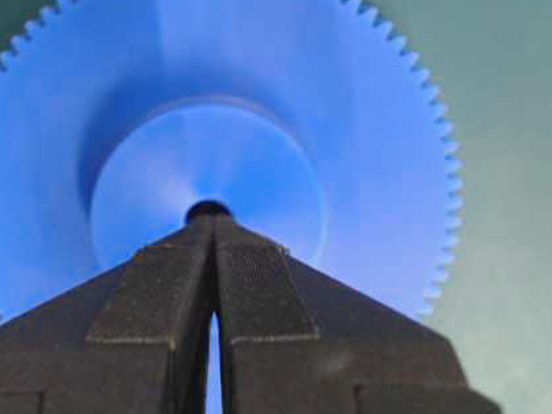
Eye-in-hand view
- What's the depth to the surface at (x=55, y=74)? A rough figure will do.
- Close to 0.22 meters.
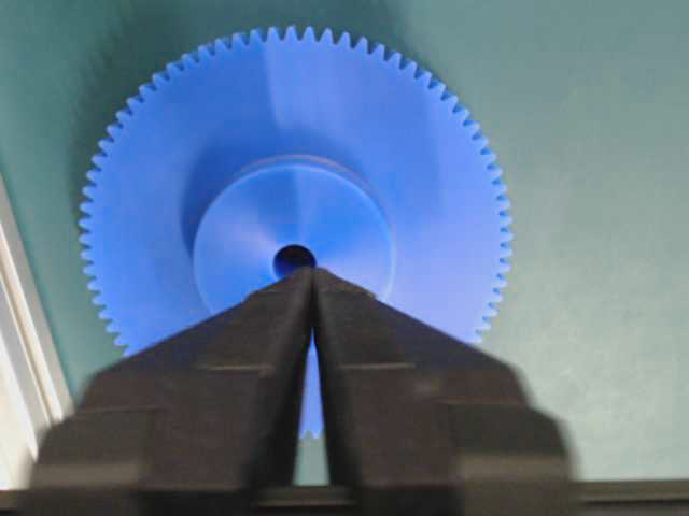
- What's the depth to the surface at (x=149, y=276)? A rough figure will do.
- Close to 0.22 meters.
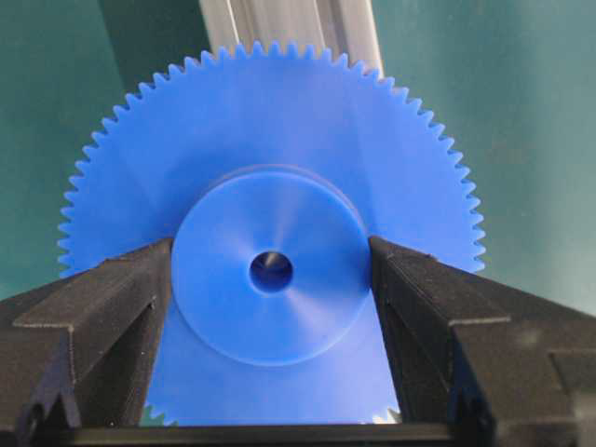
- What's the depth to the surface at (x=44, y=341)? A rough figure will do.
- Close to 0.09 meters.
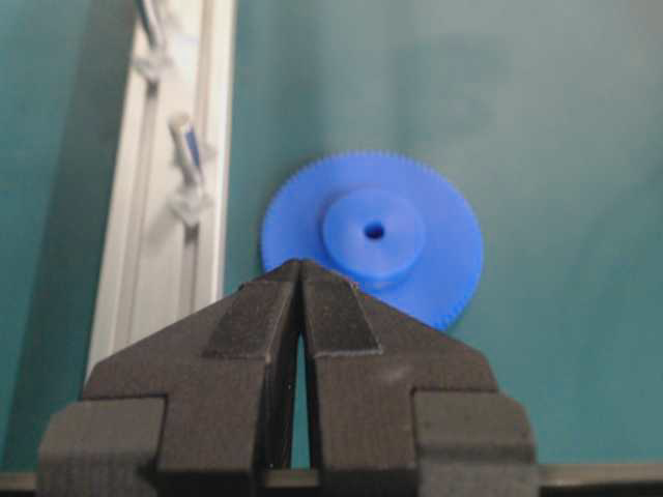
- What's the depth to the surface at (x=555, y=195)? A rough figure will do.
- Close to 0.43 meters.
